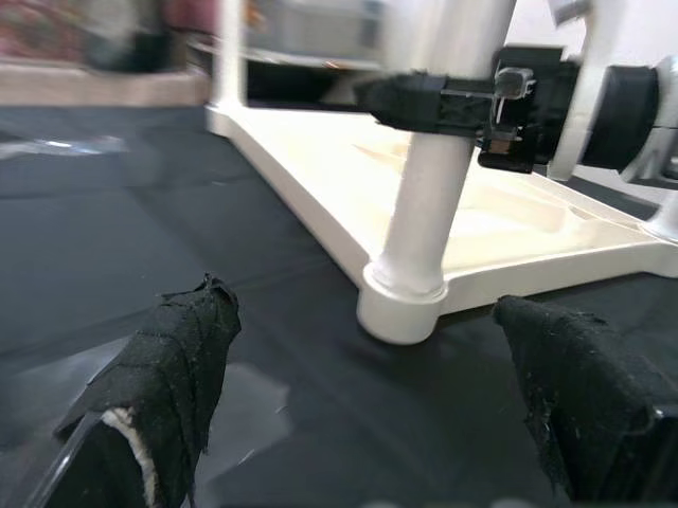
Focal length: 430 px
### Determine whether the spot at pixel x=86, y=288 is positioned farther from the camera than the spot at pixel x=501, y=129. Yes or no?
yes

### Determine whether the spot at pixel x=601, y=404 is positioned farther from the camera than the spot at pixel x=449, y=420. Yes or no?
no

### Determine whether the spot at pixel x=201, y=256 is positioned farther from the camera than the spot at pixel x=212, y=301. Yes or no?
yes

### In this picture, how far from the camera is the spot at pixel x=179, y=228 in inches? Number only.
12.5

### Find the real distance, not the image one, between the spot at pixel x=601, y=404 and the spot at pixel x=86, y=288. Measure in inches. Number only.
10.0

